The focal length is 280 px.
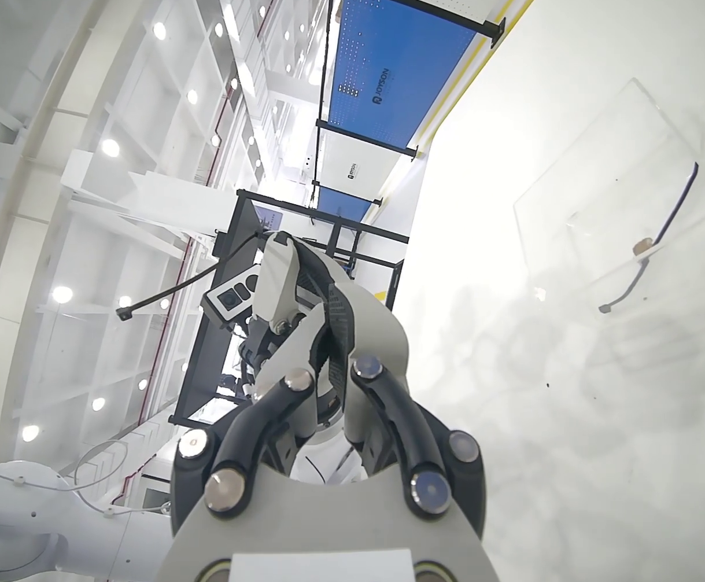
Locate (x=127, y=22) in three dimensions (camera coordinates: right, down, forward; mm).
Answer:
(-2392, -2883, 2555)

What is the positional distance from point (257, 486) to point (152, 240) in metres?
4.914

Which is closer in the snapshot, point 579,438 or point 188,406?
point 579,438

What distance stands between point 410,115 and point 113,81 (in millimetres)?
3322

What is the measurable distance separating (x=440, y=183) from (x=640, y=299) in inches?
15.97

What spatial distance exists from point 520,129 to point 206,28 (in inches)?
222.76

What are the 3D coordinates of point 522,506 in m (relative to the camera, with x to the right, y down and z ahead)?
(0.110, 0.140, 0.173)

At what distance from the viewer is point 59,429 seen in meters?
2.962

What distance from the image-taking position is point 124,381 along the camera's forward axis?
13.192 ft

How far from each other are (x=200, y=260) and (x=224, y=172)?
161.6cm

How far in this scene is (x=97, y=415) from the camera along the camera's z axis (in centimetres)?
357.7

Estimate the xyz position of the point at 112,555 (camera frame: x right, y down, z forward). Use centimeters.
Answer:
(-32.0, 35.3, 31.8)

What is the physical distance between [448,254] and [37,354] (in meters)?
4.158

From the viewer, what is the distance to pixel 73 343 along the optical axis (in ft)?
9.867

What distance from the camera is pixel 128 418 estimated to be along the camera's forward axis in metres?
4.233

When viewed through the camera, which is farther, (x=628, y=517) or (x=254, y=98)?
(x=254, y=98)

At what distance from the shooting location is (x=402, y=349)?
0.315 feet

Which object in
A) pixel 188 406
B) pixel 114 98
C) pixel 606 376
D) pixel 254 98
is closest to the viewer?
pixel 606 376

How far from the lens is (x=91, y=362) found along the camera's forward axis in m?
3.337

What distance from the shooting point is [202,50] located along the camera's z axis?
153.19 inches

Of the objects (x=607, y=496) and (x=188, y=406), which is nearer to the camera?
(x=607, y=496)

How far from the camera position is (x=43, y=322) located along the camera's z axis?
102.05 inches

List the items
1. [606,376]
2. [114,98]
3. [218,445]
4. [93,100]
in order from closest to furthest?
[218,445] < [606,376] < [93,100] < [114,98]
